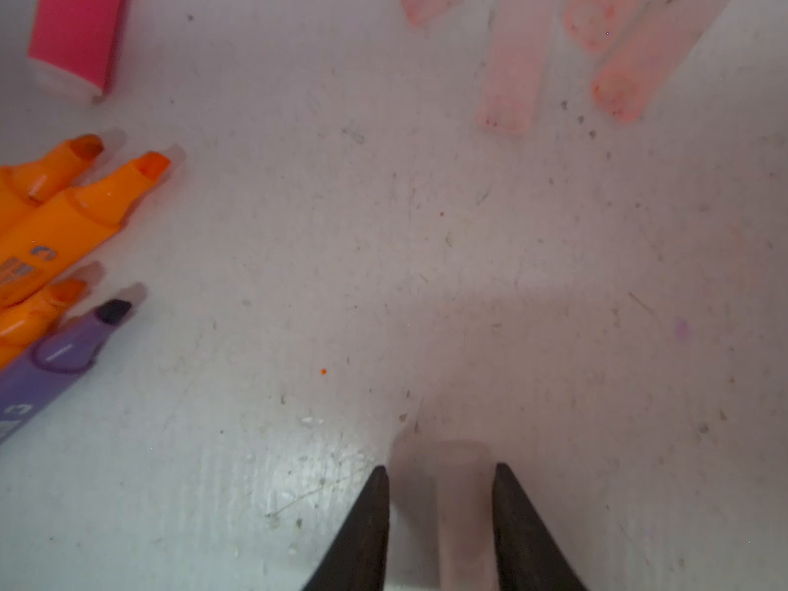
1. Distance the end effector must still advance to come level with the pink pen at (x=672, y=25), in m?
That'd be 0.053 metres.
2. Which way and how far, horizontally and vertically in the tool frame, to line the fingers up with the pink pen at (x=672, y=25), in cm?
Move 6.9 centimetres right and 10.9 centimetres up.
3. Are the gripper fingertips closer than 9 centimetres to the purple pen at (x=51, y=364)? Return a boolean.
false
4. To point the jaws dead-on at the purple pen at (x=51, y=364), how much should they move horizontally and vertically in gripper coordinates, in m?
It's 0.111 metres left and 0.027 metres up.
